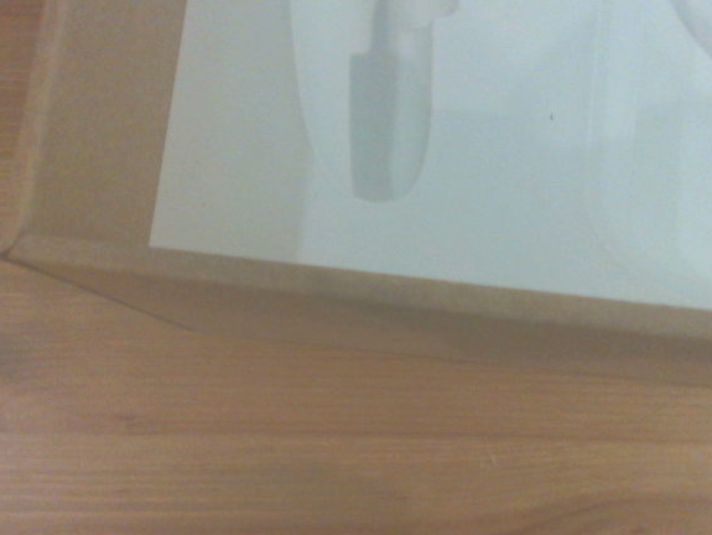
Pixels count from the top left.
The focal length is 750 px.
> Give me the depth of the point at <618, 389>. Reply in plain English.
Close to 0.240 m.
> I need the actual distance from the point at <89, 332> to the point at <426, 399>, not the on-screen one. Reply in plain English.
Around 0.114 m.
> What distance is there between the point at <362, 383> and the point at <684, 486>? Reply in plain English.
I get 0.106 m.
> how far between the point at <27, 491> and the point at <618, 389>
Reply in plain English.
About 0.193 m apart.
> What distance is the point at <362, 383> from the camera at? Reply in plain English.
Its depth is about 0.245 m.
